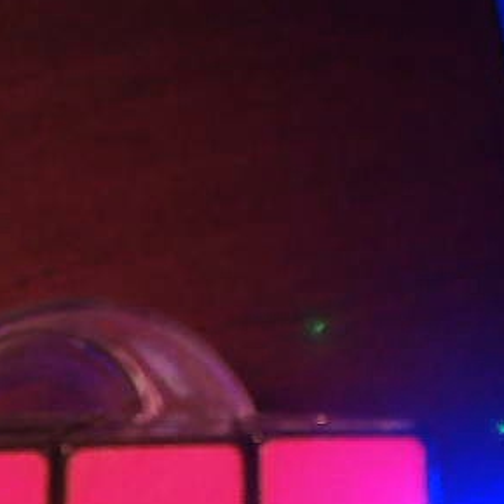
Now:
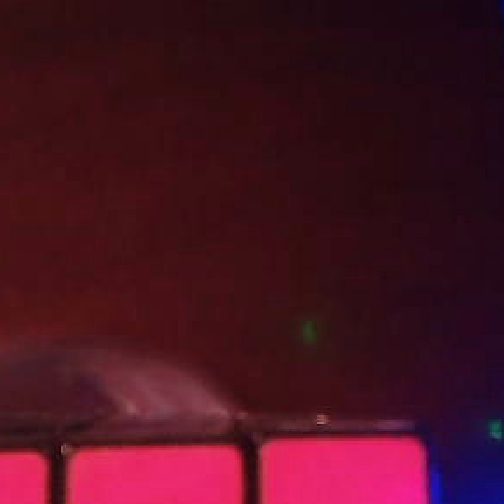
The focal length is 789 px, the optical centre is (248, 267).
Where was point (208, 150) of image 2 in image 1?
[215, 140]
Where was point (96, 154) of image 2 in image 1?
[111, 141]
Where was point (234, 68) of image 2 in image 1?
[240, 64]
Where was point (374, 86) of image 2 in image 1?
[372, 82]
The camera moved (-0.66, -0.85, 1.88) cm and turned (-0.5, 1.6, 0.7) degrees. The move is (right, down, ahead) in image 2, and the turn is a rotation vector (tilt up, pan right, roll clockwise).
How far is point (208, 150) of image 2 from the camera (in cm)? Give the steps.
Same point in image 1: (215, 140)
Lens distortion: small
Corrected for the turn = (215, 140) rotated by (0.5, -1.6, -0.7) degrees = (191, 133)
Parallax in x = 191 - 208 = -17 px
Pixels from centre = 191 - 248 = -57 px
Depth = (focal length × move right - pixels from centre × move ahead) / parallax = (789 × (-0.66) - (-57) × 1.88) / (-17) = (-520.74 - (-107.16)) / (-17) = -413.58 / (-17) = 24.3 cm
